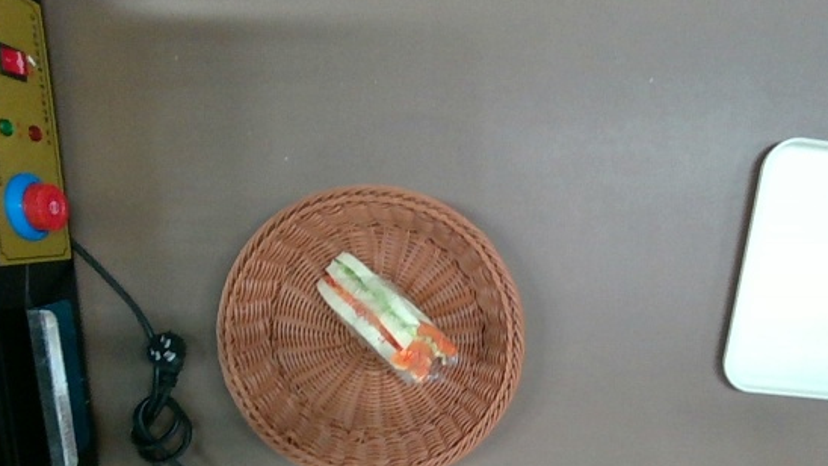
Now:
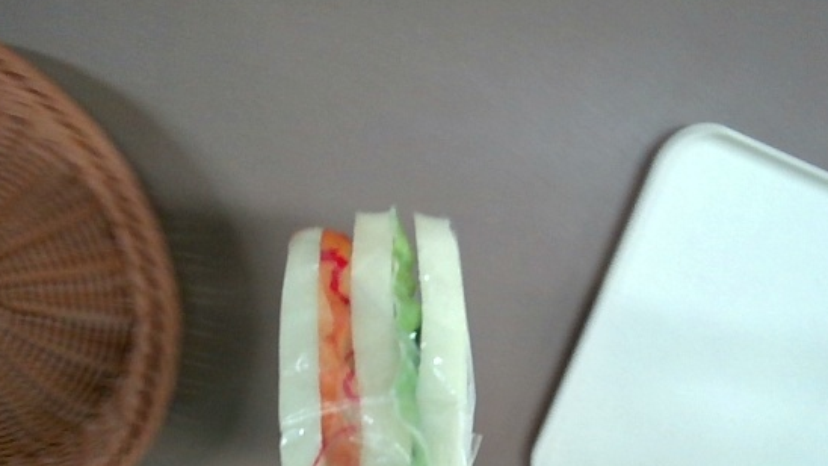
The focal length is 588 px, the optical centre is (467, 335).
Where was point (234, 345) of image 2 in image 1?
[535, 332]
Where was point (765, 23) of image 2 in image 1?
[811, 71]
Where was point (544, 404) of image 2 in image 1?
[725, 331]
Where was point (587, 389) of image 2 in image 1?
[750, 315]
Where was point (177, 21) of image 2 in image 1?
[483, 160]
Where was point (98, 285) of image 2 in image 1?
[464, 311]
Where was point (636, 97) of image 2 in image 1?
[743, 133]
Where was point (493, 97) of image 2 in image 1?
[659, 155]
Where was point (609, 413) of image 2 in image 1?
[768, 328]
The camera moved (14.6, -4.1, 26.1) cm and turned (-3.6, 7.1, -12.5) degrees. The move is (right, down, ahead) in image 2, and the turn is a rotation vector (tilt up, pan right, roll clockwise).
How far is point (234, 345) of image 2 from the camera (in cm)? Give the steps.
Match in image 1: (535, 332)
Lens distortion: small
Without the rotation = (535, 332) rotated by (3.6, -7.1, 12.5) degrees = (465, 302)
Disparity in x = 465 - 234 = 231 px
Pixels from centre = 465 - 467 = -2 px
Depth = (focal length × move right - pixels from centre × move ahead) / disparity = (588 × 14.6 - (-2) × 26.1) / 231 = (8584.8 - (-52.2)) / 231 = 8637 / 231 = 37.4 cm
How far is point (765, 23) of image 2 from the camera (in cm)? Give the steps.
Match in image 1: (811, 71)
Lens distortion: small
Without the rotation = (811, 71) rotated by (3.6, -7.1, 12.5) degrees = (776, 116)
Disparity in y = 116 - 23 = 93 px
Pixels from centre = 116 - 335 = -219 px
Depth = (focal length × move down - pixels from centre × move ahead) / disparity = (588 × (-4.1) - (-219) × 26.1) / 93 = (-2410.8 - (-5715.9)) / 93 = 3305.1 / 93 = 35.5 cm
